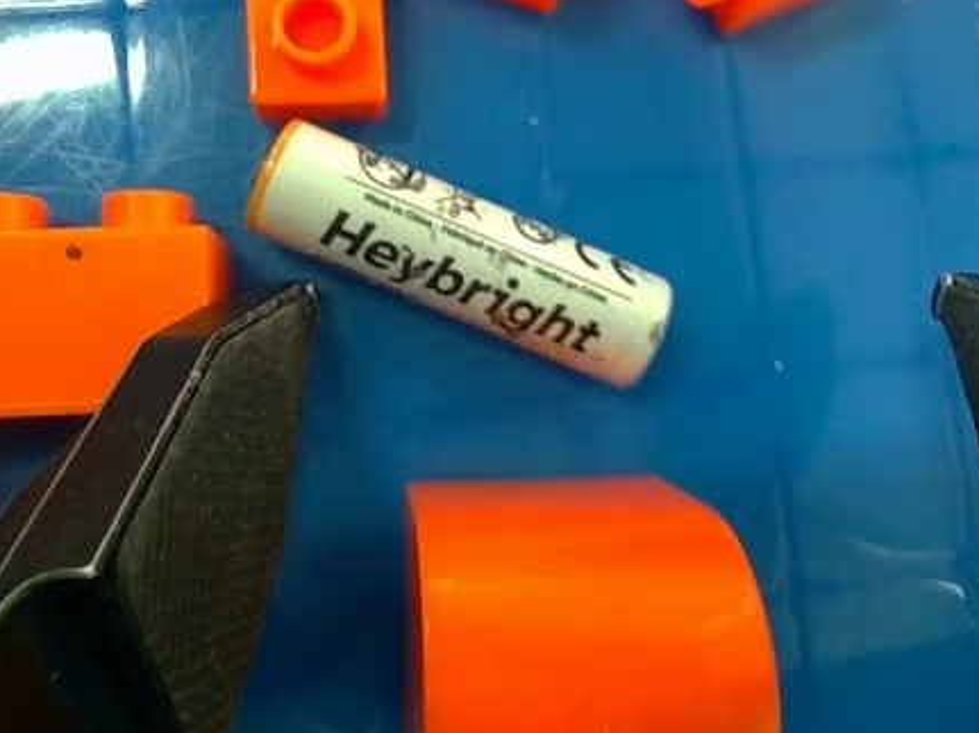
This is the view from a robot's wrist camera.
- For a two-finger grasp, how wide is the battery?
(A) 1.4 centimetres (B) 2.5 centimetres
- A
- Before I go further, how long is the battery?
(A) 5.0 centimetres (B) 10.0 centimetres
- A
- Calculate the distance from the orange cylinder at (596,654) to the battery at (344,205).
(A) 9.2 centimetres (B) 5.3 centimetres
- B
